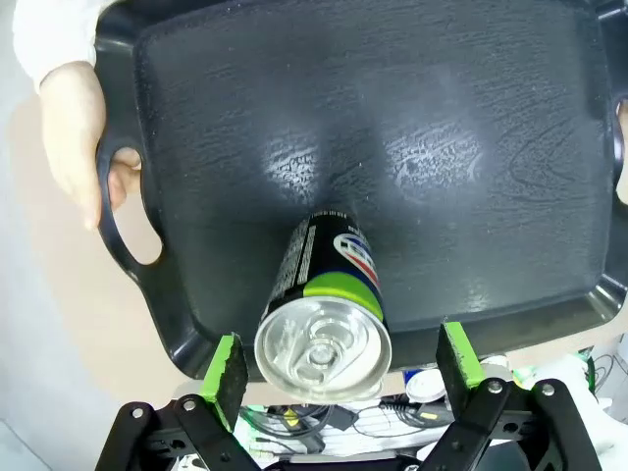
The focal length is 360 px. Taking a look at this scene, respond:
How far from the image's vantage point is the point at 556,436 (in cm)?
6.8

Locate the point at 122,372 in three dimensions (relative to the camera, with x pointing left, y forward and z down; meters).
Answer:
(0.366, 0.581, 0.254)

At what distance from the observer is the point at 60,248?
1.626 feet

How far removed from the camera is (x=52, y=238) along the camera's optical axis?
49.0 cm

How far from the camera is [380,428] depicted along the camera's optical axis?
0.775 m

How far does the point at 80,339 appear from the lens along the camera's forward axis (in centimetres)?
56.4

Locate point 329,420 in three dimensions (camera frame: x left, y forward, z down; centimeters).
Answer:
(-3.7, 74.8, 41.6)

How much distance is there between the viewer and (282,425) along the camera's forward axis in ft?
2.494

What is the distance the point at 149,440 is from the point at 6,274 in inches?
86.39

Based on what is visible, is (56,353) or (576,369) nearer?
(576,369)

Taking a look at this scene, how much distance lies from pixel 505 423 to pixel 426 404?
2.337ft

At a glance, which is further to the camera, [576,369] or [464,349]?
[576,369]

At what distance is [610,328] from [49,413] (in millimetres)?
3279

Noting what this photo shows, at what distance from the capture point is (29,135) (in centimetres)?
42.8

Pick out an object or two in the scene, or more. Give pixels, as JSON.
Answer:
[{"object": "can", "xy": [333, 285]}, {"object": "tray", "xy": [472, 147]}]

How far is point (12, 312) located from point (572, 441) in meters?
2.601

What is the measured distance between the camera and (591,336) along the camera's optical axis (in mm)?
492

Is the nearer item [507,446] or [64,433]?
[507,446]
